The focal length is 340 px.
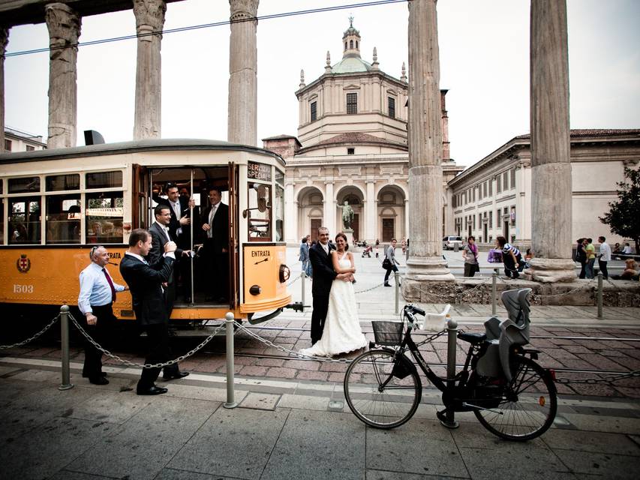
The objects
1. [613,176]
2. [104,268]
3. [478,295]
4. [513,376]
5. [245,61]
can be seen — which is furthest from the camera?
[613,176]

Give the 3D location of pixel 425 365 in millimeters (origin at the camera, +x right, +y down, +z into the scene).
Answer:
(1005, 1200, 3327)

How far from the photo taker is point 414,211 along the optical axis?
10732 millimetres

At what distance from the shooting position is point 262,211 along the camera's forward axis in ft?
19.5

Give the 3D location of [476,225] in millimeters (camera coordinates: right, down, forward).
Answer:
(21386, -2014, 47969)

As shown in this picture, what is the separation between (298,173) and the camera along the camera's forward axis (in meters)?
48.3

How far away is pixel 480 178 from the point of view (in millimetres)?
45598

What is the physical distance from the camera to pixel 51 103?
1329 cm

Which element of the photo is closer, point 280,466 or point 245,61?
point 280,466

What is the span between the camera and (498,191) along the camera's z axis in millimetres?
40104

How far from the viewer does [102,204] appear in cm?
573

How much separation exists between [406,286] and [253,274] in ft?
19.3

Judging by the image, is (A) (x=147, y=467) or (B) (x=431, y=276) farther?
(B) (x=431, y=276)

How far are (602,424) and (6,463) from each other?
5.40 metres

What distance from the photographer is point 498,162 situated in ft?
130

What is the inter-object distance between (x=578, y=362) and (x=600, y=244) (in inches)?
486

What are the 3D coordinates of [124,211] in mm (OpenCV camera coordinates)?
(-3246, -481, 5572)

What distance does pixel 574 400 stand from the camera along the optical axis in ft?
13.2

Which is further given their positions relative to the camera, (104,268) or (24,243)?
(24,243)

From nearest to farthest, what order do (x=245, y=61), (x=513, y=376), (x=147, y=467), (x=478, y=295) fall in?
(x=147, y=467)
(x=513, y=376)
(x=478, y=295)
(x=245, y=61)

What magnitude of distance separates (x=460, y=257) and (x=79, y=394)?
96.9ft

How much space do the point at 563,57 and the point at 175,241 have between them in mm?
11319

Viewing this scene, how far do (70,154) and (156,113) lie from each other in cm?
849
